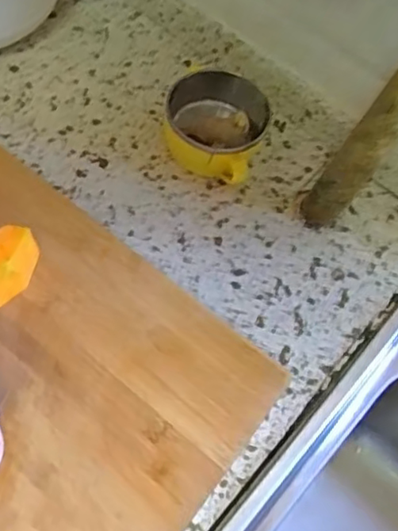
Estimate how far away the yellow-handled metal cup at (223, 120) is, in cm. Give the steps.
Edge pixels: (219, 70), (219, 183)
Physical size ~ 11.0 cm
Apparent size = 183 - 70 = 113 px
Focal length ~ 590 px
Depth = focal length * physical size / apparent size = 590 * 11.0 / 113 = 57.4 cm
